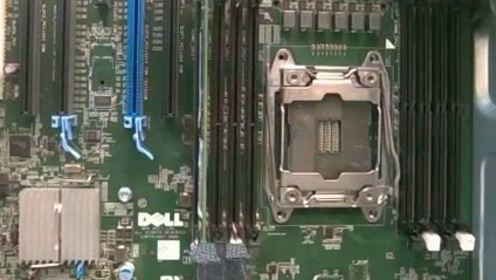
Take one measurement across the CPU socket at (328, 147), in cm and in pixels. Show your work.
True size ≈ 8.5 cm
Edges: (328, 67), (328, 207)
Apparent size = 207 - 67 = 140 px
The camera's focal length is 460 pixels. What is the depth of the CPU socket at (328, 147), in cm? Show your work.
Distance = focal length × true size / apparent size = 460 × 8.5 / 140 = 27.9 cm
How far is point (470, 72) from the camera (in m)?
0.29
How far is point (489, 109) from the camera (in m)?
0.28
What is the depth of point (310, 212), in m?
0.28
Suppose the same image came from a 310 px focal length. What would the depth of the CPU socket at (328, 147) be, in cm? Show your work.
Distance = focal length × true size / apparent size = 310 × 8.5 / 140 = 18.8 cm
